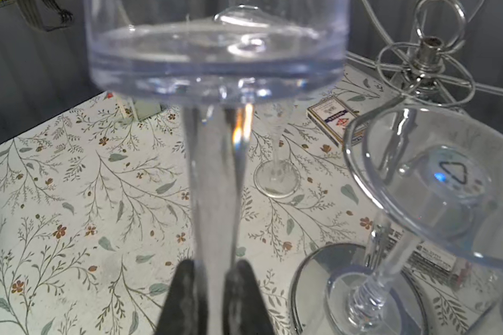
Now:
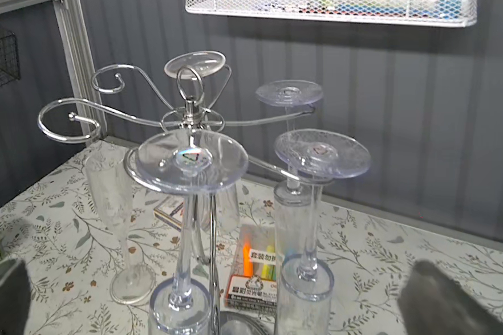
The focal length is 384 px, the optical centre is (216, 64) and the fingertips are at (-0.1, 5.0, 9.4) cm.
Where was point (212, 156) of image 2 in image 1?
[489, 180]
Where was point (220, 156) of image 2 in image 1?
out of view
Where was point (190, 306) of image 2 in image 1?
[379, 321]
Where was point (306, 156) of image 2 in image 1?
out of view
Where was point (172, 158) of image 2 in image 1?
[417, 163]
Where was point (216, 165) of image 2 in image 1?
[493, 197]
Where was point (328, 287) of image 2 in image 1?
out of view
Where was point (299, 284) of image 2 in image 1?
out of view
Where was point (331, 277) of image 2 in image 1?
out of view
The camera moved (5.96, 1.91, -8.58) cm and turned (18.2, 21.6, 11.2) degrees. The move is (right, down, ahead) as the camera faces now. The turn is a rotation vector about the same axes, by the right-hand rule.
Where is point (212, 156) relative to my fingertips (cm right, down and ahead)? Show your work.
Same point in image 1: (489, 180)
Lens distortion: small
With the camera's turn undone = (489, 180) rotated by (-18.2, -21.6, -11.2) degrees = (356, 253)
Parallax in x = 356 - 212 = 144 px
Pixels from centre = 356 - 216 = 140 px
Depth = (focal length · move right - pixels from centre · move ahead) / parallax = (384 · 5.96 - 140 · (-8.58)) / 144 = (2288.64 - (-1201.2)) / 144 = 3489.84 / 144 = 24.2 cm
Right of the camera ≈ -0.3 cm
Down from the camera ≈ 5.5 cm
From the fingertips = (right, down, depth) - fingertips = (-0.3, 5.5, 24.2) - (-0.1, 5.0, 9.4) = (-0.2, 0.5, 14.8) cm
Between the fingers? no
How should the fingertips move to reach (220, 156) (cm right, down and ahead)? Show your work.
Same point in image 1: out of view, so can't triangulate
Depth ≈ 24.7 cm
Right of the camera ≈ 0.3 cm
Down from the camera ≈ 5.6 cm
From the fingertips = (right, down, depth) - fingertips = (0.3, 5.6, 24.7) - (-0.1, 5.0, 9.4) = (0.4, 0.6, 15.3) cm
Between the fingers? no
